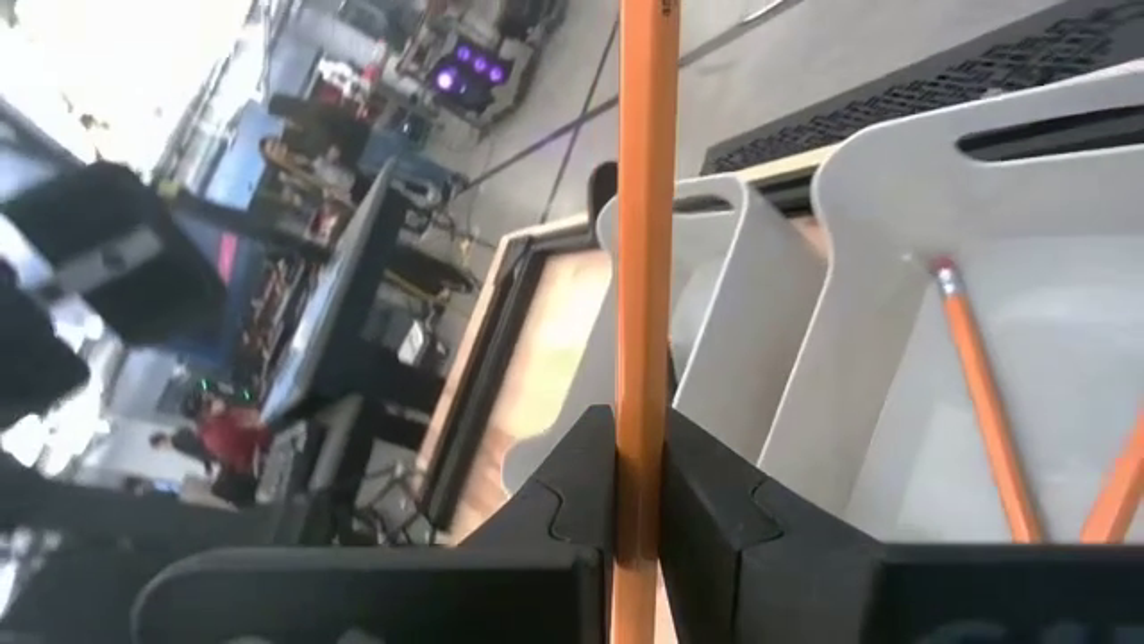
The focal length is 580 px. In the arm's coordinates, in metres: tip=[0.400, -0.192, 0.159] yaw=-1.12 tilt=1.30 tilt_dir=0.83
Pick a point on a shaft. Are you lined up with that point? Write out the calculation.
Shaft: at (646, 358)
Spot straight below the gripper: (1035, 602)
Offset right in the image ≈ 0.022 m (measured in the arm's xy plane; from this camera angle, the point appears left of the landing spot)
Offset up in the image ≈ -0.007 m (measured in the arm's xy plane; from this camera angle, the point appears above the landing spot)
Image right, in the arm's axes = (cos(yaw), sin(yaw)) = (cos(-1.12), sin(-1.12)) = (0.436, -0.900)
Image up, in the arm's axes = (-sin(yaw), cos(yaw)) = (0.900, 0.436)
Move = offset right × image right + offset up × image up = 0.022 × (0.436, -0.900) + (-0.007) × (0.900, 0.436) = (0.003, -0.023) m
New position = tip + move = (0.400, -0.192) + (0.003, -0.023) = (0.403, -0.215) m
Length of the move = √(0.003² + (-0.023)²) = 0.023 m
Lined up (within 0.02 m)? 0.023 ≥ 0.02, so no
